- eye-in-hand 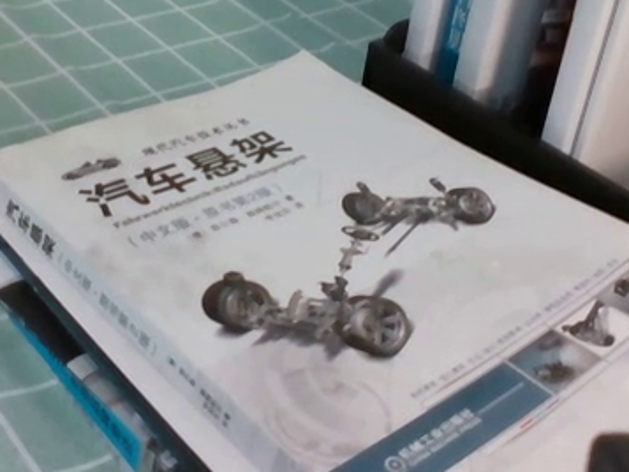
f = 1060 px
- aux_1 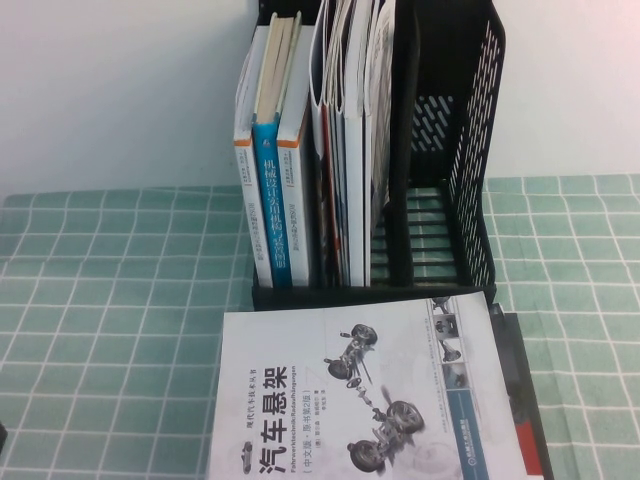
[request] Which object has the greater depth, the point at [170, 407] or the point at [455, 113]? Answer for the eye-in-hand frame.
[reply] the point at [455, 113]
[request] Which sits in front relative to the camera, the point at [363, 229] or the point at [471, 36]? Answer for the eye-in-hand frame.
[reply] the point at [363, 229]
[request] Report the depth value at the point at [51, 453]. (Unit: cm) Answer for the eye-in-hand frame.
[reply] around 41.6 centimeters
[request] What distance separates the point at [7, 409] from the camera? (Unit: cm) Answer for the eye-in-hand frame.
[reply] around 43.1 centimeters
